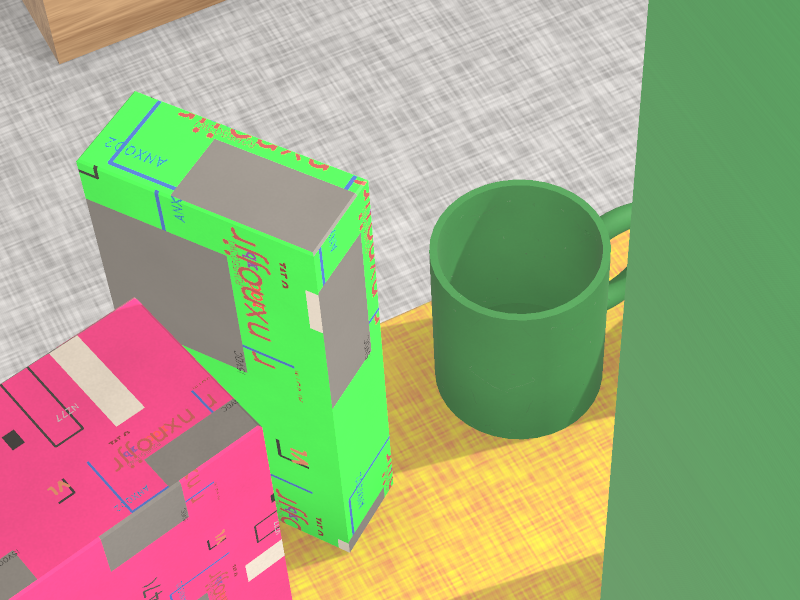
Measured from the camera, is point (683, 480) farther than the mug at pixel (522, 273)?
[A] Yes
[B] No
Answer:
B
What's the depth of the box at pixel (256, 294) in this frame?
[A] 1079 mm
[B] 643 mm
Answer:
B
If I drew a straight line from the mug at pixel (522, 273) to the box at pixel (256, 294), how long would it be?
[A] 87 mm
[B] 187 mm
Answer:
B
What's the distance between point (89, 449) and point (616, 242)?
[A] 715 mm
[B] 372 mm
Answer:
B
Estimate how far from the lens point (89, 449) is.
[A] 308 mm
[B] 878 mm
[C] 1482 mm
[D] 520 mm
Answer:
D
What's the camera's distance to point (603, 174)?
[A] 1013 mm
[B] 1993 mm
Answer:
B
